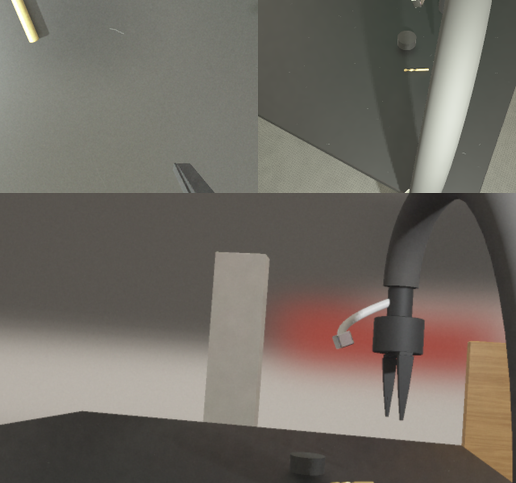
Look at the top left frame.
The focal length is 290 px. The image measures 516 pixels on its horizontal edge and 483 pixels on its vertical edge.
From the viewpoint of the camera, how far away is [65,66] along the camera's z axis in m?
0.227

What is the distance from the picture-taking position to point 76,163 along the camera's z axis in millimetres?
266

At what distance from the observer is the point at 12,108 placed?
0.236 m

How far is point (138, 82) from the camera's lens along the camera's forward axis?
0.789ft

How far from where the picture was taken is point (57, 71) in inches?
8.97

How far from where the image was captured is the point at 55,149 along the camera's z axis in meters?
0.257

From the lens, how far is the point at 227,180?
293 mm

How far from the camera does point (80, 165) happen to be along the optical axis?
0.878ft
